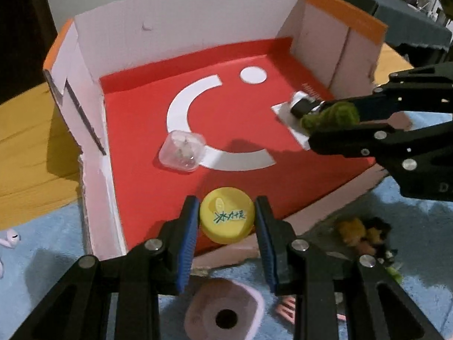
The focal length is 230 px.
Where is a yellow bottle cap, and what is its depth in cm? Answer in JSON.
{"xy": [227, 216], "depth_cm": 11.0}
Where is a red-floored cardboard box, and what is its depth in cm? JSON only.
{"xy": [137, 95], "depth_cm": 23.9}
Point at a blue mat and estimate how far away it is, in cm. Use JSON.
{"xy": [52, 244], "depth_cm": 13.6}
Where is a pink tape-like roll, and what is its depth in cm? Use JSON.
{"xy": [224, 314], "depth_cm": 10.6}
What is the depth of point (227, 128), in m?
0.217
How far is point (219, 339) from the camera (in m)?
0.097
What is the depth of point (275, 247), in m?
0.076
